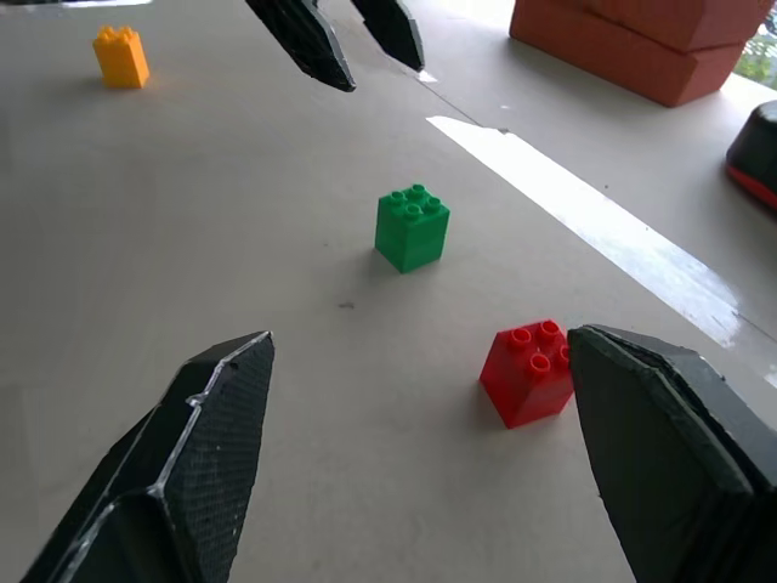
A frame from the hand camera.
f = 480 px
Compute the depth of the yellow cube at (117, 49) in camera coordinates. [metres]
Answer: 0.393 m.
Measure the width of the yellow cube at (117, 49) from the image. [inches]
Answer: 1.4 in.
